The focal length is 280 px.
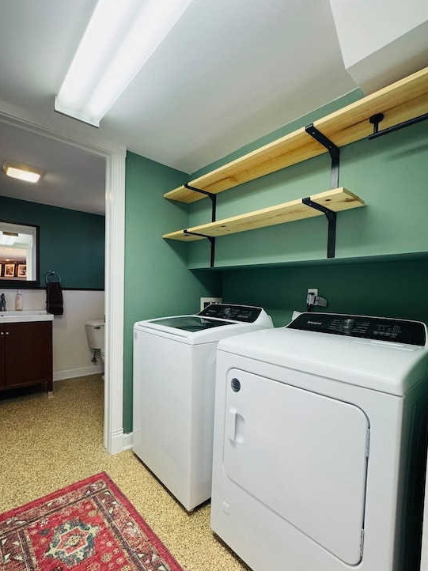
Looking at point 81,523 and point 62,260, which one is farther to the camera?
point 62,260

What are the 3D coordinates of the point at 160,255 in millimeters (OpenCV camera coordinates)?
(-432, -230, 2276)

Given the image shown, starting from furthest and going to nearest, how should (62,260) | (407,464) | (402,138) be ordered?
(62,260) → (402,138) → (407,464)

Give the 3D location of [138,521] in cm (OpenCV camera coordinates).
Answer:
(-39, 123, 136)

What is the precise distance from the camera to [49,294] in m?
3.44

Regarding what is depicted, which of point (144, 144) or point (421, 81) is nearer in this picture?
point (421, 81)

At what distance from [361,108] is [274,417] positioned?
4.22 ft

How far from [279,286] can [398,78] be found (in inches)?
49.2

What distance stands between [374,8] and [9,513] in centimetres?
271

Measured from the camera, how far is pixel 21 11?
1137 mm

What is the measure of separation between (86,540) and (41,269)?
303cm

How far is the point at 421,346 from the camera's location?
1.09m

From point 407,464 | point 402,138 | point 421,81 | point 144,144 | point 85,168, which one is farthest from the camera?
point 85,168

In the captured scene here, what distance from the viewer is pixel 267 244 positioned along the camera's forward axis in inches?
72.7

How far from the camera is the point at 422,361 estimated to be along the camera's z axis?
35.1 inches

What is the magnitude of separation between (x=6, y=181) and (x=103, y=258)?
1359mm

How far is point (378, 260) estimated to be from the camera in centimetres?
146

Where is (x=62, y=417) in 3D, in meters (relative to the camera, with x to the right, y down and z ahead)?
(-1.41, 1.24, 2.50)

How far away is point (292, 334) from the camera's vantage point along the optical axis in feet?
4.67

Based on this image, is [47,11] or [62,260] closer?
[47,11]

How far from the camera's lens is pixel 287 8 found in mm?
1072

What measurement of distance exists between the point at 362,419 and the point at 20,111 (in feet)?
7.64

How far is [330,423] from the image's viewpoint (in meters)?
0.85
